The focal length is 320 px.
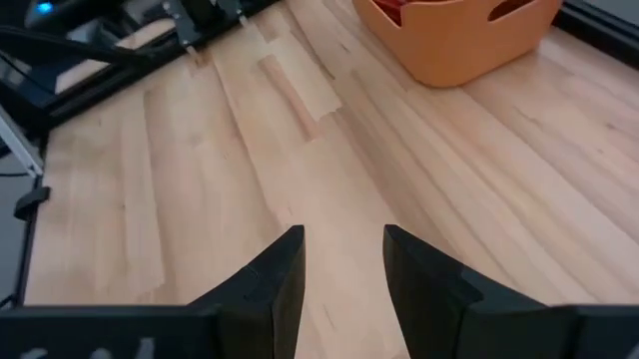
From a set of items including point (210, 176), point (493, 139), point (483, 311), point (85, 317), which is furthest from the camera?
point (210, 176)

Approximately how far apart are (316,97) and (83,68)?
568 millimetres

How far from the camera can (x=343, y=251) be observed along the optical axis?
1.029 ft

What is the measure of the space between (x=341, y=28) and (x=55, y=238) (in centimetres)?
51.4

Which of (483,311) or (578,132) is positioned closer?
(483,311)

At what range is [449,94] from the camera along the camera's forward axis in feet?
1.222

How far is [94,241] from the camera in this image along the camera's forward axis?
16.47 inches

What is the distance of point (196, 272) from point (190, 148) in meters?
0.189

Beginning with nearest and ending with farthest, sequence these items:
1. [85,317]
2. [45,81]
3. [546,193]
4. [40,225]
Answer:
1. [85,317]
2. [546,193]
3. [40,225]
4. [45,81]

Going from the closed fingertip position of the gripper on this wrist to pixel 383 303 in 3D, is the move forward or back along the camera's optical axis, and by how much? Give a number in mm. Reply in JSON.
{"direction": "forward", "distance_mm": 171}

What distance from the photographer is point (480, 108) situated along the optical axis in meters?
0.351

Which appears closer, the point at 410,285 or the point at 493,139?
the point at 410,285

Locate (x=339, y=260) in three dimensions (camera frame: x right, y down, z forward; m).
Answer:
(0.022, 0.076, 0.311)

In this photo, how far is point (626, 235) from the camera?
25.3 centimetres

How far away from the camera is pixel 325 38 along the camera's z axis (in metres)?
0.494

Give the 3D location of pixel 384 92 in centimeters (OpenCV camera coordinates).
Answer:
(8.5, -11.2, 40.4)

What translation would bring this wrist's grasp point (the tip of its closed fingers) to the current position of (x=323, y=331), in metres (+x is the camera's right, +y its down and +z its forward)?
(-0.005, 0.113, 0.173)

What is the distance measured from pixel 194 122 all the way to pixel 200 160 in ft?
0.265

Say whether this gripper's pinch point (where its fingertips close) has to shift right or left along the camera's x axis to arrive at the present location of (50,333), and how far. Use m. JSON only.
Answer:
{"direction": "left", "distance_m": 0.039}

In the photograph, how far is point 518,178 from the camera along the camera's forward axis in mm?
301

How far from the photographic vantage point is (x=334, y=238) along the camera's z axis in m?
0.324

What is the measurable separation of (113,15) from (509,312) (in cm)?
102.1

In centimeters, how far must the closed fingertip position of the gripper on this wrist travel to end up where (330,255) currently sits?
21.4

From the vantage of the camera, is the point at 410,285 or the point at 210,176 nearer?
the point at 410,285

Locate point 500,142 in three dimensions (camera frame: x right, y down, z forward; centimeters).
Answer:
(18.5, -4.0, 32.4)

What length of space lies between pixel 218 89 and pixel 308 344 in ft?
1.301

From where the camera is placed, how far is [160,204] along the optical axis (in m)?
0.418
